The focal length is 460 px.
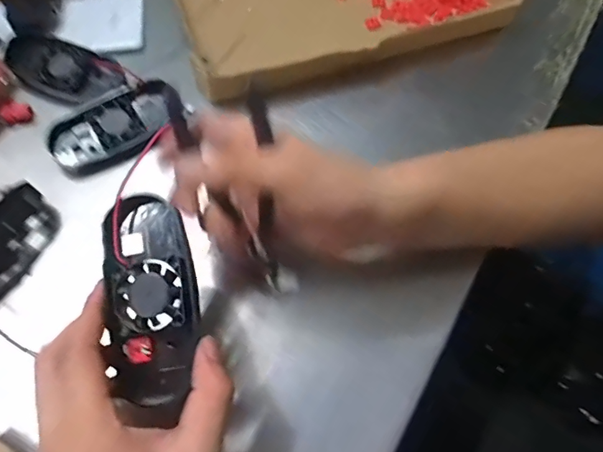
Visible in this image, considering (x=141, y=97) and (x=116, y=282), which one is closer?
(x=116, y=282)

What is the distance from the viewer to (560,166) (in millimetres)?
318

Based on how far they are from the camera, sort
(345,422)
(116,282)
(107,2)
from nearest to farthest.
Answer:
(116,282) < (345,422) < (107,2)

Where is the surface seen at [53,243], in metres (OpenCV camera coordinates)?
(-0.209, 0.015, 0.372)

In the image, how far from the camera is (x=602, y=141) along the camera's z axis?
0.335 meters

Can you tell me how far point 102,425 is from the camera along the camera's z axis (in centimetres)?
21.5

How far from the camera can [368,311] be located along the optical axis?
40.3cm

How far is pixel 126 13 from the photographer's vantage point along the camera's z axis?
0.436 meters

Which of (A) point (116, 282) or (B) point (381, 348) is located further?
(B) point (381, 348)

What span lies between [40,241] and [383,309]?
296 millimetres

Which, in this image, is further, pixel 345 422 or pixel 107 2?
pixel 107 2

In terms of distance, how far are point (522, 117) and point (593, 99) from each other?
5.265 feet

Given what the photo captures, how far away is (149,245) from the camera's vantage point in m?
0.267

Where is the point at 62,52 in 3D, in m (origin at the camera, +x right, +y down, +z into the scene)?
(-0.222, -0.160, 0.400)

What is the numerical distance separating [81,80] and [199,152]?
203 mm

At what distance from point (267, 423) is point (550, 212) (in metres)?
0.261

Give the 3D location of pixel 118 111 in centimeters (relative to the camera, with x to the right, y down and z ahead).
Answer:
(-15.9, -9.9, 38.0)

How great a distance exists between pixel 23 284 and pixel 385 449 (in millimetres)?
313

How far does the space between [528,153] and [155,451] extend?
0.290 m

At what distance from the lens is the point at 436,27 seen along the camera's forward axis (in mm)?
411

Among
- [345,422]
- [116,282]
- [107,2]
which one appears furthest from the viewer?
[107,2]

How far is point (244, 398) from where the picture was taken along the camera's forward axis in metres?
0.376

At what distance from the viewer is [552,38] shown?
45.3cm
